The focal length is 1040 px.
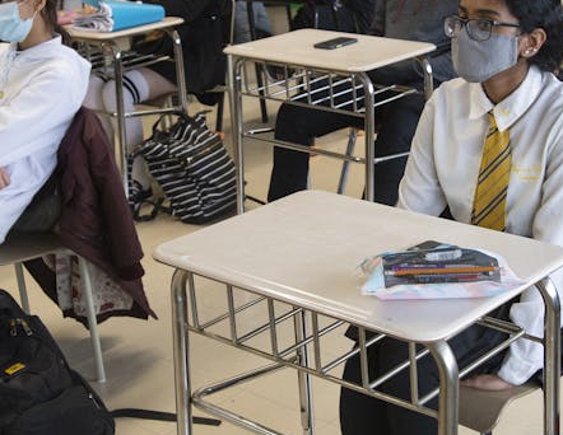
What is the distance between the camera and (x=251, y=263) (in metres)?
1.53

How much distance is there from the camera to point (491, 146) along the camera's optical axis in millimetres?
1856

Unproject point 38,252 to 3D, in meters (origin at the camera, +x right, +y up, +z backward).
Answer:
(-0.57, -0.08, -2.43)

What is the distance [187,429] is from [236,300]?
4.75 ft

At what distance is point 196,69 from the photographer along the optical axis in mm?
4186

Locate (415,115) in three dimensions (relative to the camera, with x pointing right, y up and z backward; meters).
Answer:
(0.43, 0.33, -3.40)

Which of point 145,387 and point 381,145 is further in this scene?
point 381,145

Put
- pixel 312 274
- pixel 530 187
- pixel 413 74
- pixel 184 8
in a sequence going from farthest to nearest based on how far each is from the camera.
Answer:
pixel 184 8 → pixel 413 74 → pixel 530 187 → pixel 312 274

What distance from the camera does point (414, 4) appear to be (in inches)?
138

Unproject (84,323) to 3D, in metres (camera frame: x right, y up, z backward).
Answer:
(-0.53, -0.28, -2.76)

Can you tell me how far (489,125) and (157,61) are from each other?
2.41 metres

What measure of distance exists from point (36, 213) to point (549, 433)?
134 centimetres

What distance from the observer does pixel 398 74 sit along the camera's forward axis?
3411mm

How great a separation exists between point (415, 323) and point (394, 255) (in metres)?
0.16

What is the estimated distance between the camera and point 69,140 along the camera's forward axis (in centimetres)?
241

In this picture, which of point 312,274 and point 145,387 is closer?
point 312,274

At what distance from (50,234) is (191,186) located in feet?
4.34

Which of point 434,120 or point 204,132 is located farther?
point 204,132

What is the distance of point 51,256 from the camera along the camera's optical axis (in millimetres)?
2622

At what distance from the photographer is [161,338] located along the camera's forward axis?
9.64 feet

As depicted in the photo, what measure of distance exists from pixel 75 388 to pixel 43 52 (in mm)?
827

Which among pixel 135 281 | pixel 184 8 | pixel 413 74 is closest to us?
pixel 135 281

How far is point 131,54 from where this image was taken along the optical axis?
4130 millimetres
